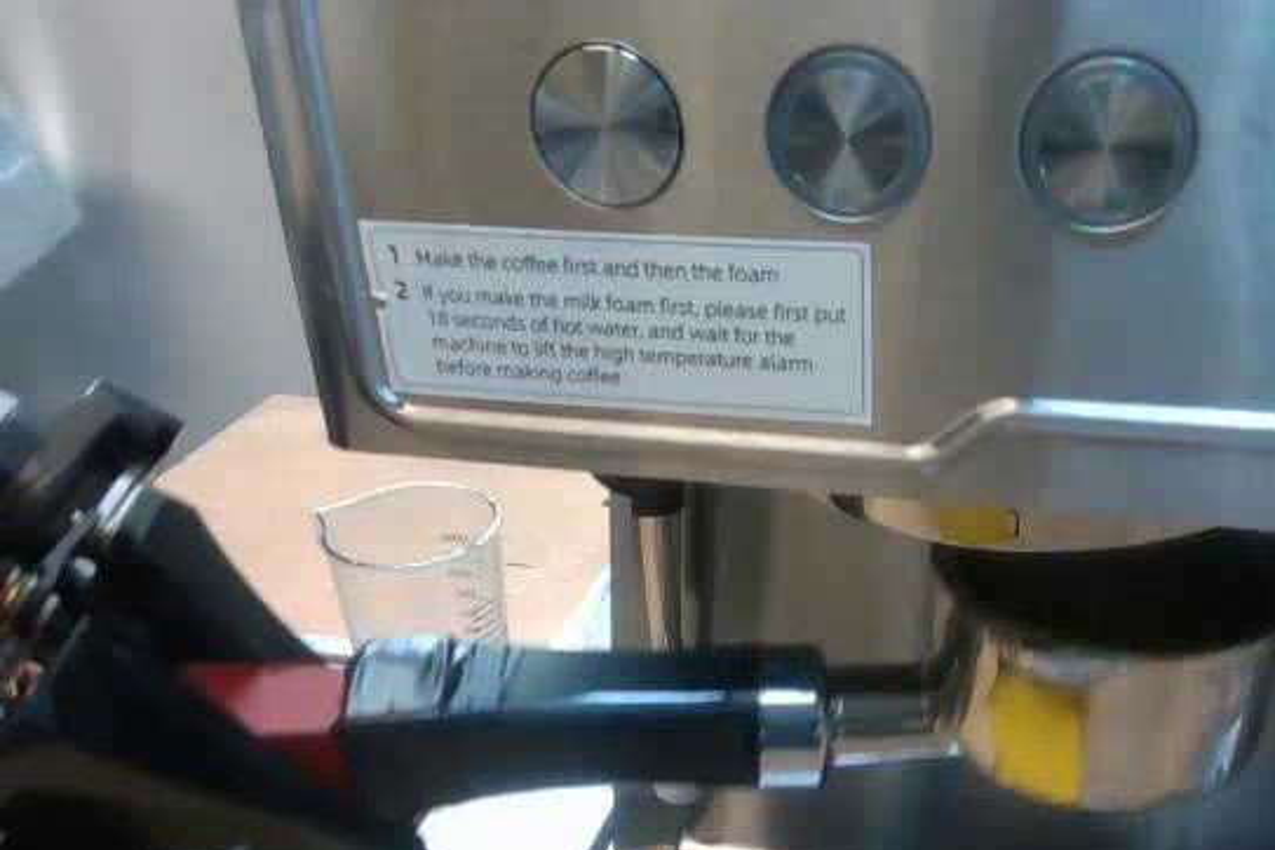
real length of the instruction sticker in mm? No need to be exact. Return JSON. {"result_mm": 70}
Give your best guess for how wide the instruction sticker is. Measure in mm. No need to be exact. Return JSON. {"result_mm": 25}
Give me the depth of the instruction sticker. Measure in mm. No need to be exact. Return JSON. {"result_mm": 194}
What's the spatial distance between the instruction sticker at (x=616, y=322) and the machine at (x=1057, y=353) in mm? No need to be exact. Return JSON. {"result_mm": 59}
